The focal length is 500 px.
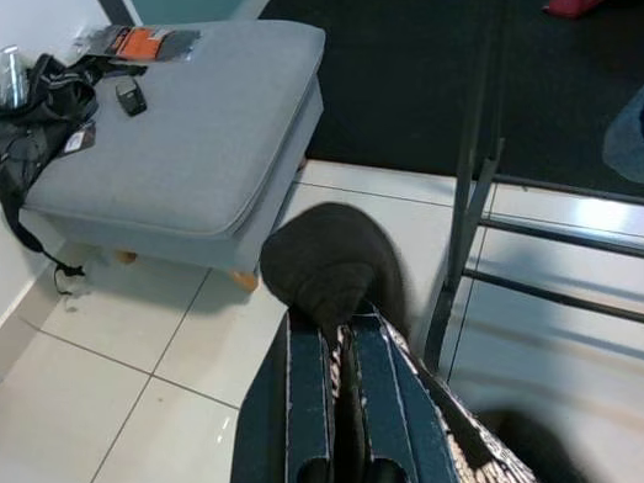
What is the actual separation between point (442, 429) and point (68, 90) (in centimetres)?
108.0

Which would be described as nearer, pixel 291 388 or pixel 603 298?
pixel 291 388

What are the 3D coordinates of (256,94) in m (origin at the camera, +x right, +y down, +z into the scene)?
(-0.126, -0.283, 0.952)

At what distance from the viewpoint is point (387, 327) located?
8.1 centimetres

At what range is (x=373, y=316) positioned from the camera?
8.2 cm

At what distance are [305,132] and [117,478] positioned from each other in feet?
2.374

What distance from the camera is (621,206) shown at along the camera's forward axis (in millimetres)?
1036

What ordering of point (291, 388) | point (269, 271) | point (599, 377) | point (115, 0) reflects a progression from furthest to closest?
1. point (115, 0)
2. point (599, 377)
3. point (269, 271)
4. point (291, 388)

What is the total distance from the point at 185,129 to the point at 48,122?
0.267 m

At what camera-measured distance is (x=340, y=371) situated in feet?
0.254

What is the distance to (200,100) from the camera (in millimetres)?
973

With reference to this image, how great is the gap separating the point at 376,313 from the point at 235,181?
76.9 cm

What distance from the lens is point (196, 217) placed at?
31.65 inches

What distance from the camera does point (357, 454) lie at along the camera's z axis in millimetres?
70

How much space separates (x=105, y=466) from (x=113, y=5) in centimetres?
100.1

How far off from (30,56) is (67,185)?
0.305 meters

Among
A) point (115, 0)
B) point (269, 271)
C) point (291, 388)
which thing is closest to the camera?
point (291, 388)

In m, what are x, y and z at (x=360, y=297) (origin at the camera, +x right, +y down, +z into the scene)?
(0.006, 0.009, 0.084)

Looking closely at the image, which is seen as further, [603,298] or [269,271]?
[603,298]

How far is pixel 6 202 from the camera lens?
0.921 meters

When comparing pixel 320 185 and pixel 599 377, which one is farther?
pixel 320 185

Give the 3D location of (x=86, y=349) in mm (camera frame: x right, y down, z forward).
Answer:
(-513, 235, 1062)

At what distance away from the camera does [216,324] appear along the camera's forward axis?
41.34 inches
